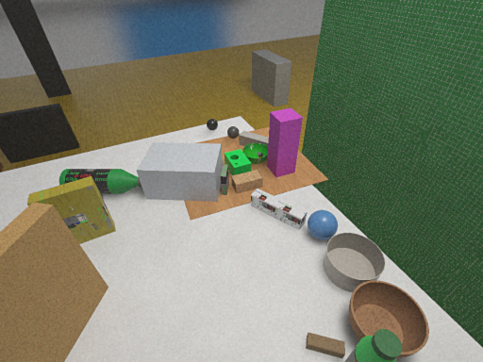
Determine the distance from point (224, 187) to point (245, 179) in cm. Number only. 6.0
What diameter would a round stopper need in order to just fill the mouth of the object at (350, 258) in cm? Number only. 10.4
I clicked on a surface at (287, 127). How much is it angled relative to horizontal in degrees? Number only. 90
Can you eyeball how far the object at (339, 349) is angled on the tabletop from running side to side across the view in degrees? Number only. 15
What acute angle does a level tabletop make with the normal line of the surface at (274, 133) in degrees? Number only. 0
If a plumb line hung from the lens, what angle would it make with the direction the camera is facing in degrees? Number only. 50
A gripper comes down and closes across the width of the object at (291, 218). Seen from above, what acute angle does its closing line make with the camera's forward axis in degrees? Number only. 36
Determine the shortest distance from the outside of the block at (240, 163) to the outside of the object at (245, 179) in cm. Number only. 2.0
